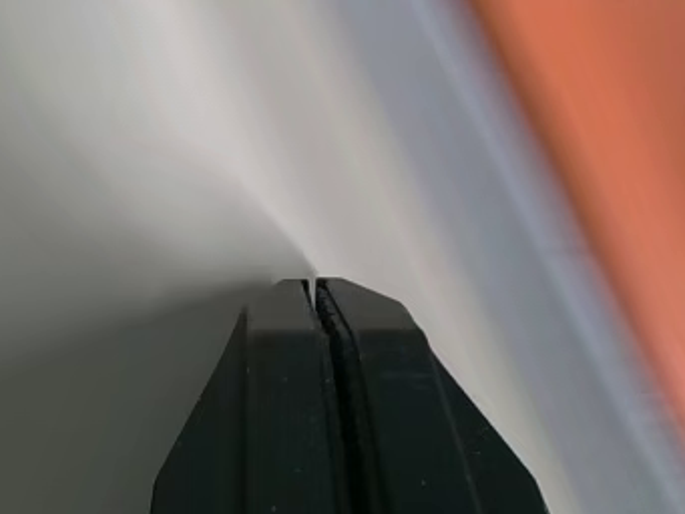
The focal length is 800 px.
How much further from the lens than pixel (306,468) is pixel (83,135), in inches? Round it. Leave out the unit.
1
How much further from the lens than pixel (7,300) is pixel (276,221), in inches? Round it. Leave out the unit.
1
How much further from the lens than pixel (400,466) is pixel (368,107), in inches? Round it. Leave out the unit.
2
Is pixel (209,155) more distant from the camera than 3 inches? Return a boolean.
True
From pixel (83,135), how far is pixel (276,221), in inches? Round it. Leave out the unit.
1
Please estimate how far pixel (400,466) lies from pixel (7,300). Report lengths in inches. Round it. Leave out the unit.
2
